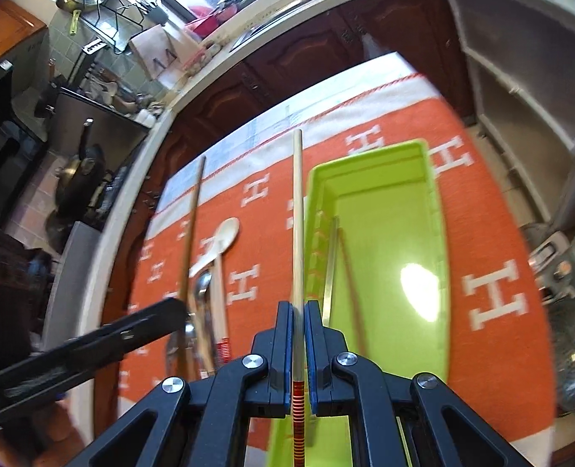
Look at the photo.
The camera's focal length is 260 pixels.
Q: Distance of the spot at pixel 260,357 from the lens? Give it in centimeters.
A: Looks like 7.9 cm.
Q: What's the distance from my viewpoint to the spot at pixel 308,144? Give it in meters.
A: The camera is 0.374 m from the spot at pixel 308,144.
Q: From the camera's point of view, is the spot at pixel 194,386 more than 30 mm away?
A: Yes
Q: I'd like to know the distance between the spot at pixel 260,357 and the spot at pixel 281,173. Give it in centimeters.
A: Somewhere around 32.3 cm.
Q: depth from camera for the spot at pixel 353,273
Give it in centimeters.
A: 23.6 cm from the camera.
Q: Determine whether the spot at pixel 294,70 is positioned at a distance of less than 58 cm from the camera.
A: No
